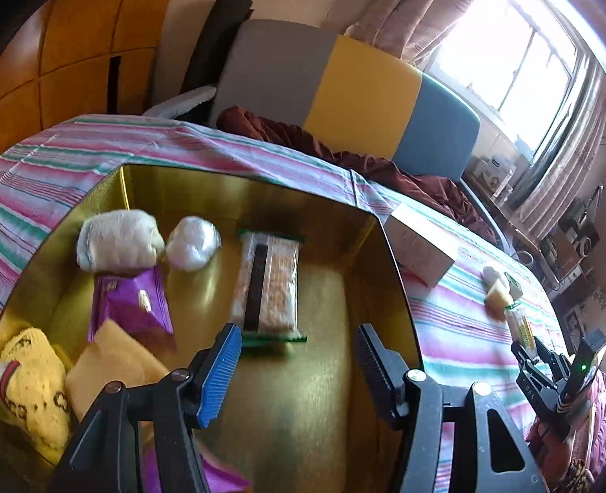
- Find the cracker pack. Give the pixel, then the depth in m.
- x=268, y=283, 0.174 m
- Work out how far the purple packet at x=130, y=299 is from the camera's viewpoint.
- 0.119 m
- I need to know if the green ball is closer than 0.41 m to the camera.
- Can't see any green ball
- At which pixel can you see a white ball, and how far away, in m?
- x=193, y=242, 0.164 m
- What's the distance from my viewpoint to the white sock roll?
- 0.142 m
